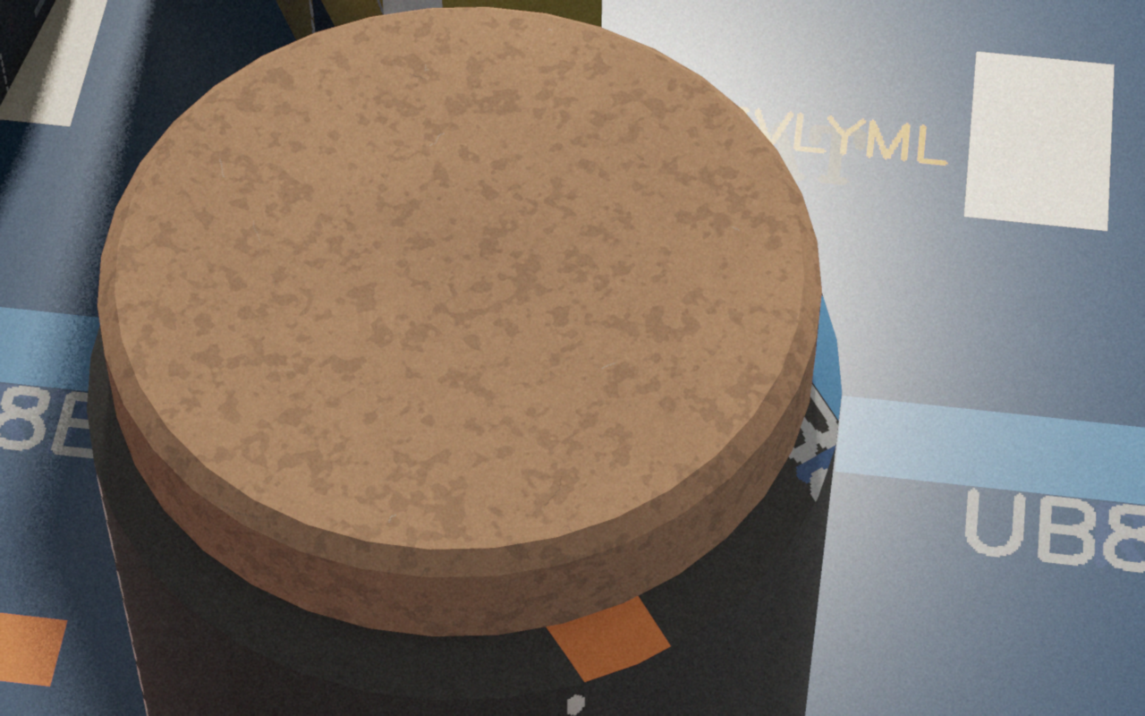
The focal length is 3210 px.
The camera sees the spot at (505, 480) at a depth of 32.1 centimetres.
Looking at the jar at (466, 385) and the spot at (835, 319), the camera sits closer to the jar at (466, 385).
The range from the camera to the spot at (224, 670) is 34.1 centimetres.
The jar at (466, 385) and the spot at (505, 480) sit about 1.2 centimetres from each other.
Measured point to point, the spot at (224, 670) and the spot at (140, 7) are 24.8 centimetres apart.
